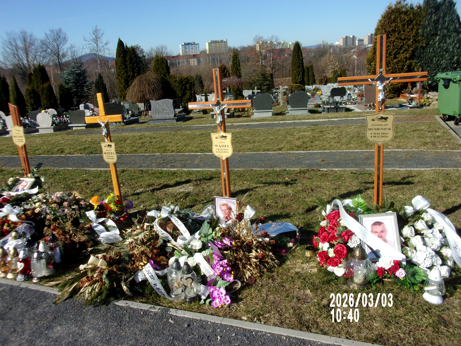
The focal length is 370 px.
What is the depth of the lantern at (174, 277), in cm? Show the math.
Endpoints: (175, 258), (175, 296)
Actual size ≈ 27.3 cm
Size in pixels = 296 − 258 = 38 px
Depth = focal length × actual size / size in pixels = 370 × 27.3 / 38 = 265.8 cm
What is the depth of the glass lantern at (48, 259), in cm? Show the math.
Endpoints: (42, 240), (52, 273)
Actual size ≈ 30.4 cm
Size in pixels = √((52 − 42)² + (273 − 240)²) = 34 px
Depth = focal length × actual size / size in pixels = 370 × 30.4 / 34 = 330.8 cm
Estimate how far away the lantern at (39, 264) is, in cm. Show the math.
Endpoints: (37, 250), (39, 281)
Actual size ≈ 25.5 cm
Size in pixels = √((39 − 37)² + (281 − 250)²) = 31 px
Depth = focal length × actual size / size in pixels = 370 × 25.5 / 31 = 304.4 cm
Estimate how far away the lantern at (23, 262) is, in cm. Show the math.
Endpoints: (23, 248), (23, 280)
Actual size ≈ 28.5 cm
Size in pixels = 280 − 248 = 32 px
Depth = focal length × actual size / size in pixels = 370 × 28.5 / 32 = 329.5 cm
